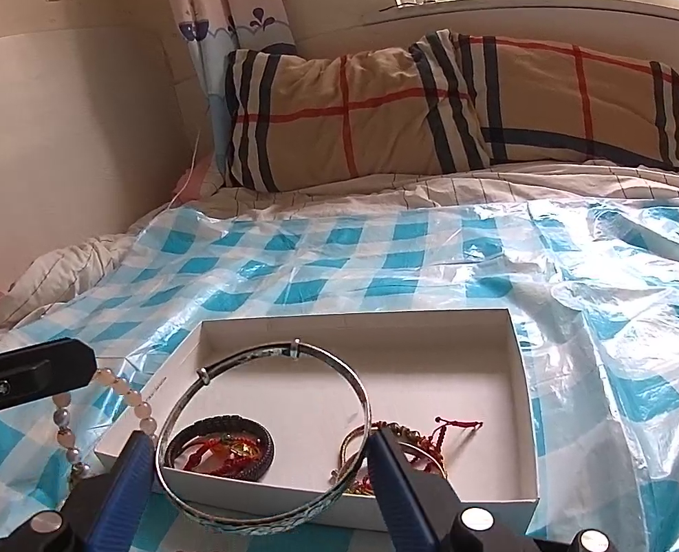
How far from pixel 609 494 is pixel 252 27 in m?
1.23

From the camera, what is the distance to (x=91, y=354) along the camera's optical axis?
0.14 m

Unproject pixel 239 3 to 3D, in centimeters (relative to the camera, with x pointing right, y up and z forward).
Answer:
(-23.5, 77.6, 98.6)

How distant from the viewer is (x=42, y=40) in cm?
77.9

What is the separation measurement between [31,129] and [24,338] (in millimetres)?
606

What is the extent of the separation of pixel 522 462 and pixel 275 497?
0.15 m

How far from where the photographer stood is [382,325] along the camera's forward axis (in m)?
0.36

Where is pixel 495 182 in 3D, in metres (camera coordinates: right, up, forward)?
(0.308, 0.187, 0.776)

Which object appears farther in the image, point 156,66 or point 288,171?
point 156,66

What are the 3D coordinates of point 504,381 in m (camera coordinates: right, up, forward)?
(0.130, -0.076, 0.302)

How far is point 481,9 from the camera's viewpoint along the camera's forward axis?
896 millimetres

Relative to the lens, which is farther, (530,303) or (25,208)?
(25,208)

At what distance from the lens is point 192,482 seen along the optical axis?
0.738 feet

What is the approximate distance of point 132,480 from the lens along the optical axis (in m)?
0.08

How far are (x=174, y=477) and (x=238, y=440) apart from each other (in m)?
0.05

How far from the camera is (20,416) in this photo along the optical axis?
318 millimetres

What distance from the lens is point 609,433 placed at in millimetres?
196

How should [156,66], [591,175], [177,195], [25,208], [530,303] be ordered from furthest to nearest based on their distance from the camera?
[156,66] > [177,195] > [25,208] > [591,175] > [530,303]

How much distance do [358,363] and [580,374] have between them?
18.3 centimetres

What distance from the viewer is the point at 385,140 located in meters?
0.91

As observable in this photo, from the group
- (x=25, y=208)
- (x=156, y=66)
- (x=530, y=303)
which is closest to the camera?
(x=530, y=303)

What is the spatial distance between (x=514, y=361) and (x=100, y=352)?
0.42m

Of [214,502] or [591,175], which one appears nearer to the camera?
[214,502]
